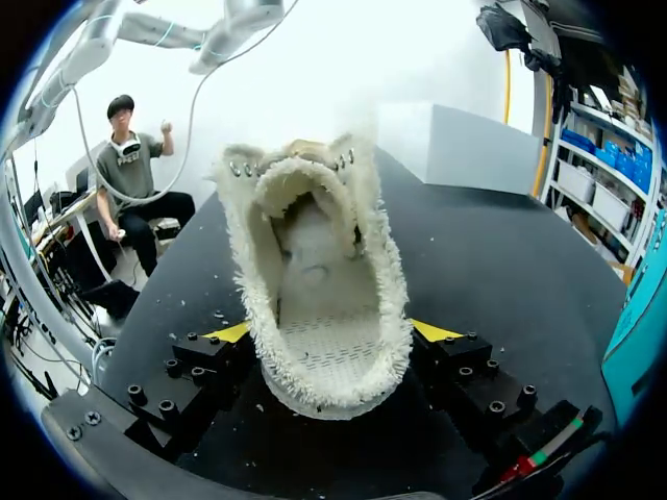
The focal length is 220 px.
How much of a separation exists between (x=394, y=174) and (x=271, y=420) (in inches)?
15.83

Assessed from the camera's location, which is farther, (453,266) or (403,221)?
(403,221)

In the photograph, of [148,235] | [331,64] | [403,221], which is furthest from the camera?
[331,64]

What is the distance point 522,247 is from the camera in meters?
0.20

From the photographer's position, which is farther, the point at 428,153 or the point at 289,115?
the point at 289,115

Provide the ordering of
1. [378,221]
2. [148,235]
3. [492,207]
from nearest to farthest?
[378,221], [492,207], [148,235]

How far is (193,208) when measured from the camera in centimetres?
113.7

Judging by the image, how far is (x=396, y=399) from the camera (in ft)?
0.30

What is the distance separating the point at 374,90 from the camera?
123.8 centimetres

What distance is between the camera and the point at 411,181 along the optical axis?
352mm

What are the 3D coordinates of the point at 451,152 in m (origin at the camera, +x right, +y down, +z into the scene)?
(0.200, -0.164, 0.316)

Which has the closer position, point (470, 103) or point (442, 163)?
point (442, 163)

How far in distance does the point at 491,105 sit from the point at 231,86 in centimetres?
209.9

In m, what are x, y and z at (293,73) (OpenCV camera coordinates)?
(-0.284, -1.180, 1.128)

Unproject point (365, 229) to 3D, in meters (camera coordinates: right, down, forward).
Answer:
(0.015, -0.009, 0.111)

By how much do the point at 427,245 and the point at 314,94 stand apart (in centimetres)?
148.6

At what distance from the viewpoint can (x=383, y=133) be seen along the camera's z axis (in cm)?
56.4

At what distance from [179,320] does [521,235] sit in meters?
0.38

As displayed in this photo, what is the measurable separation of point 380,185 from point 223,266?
0.26 metres

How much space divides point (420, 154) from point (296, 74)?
134.3cm

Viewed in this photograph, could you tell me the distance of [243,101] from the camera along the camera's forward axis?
1.19 m

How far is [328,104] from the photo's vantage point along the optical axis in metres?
1.29

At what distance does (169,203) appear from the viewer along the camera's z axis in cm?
103.7
